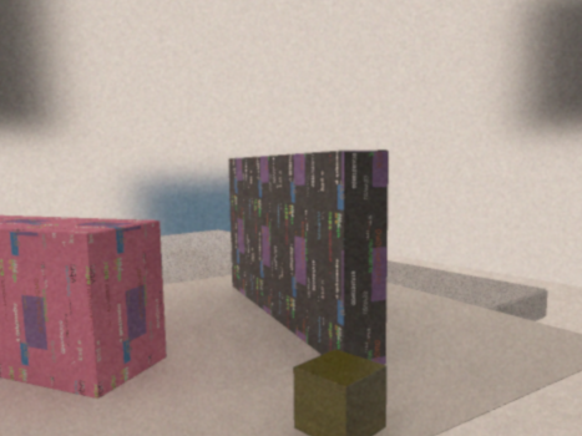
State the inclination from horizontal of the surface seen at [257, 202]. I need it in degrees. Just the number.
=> 90
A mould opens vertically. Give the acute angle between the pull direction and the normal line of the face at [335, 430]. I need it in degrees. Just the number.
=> 90
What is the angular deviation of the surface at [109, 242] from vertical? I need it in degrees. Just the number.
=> 0
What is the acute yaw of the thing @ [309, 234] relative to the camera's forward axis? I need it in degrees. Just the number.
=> 23
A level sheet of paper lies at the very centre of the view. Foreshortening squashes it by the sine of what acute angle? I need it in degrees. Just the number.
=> 6
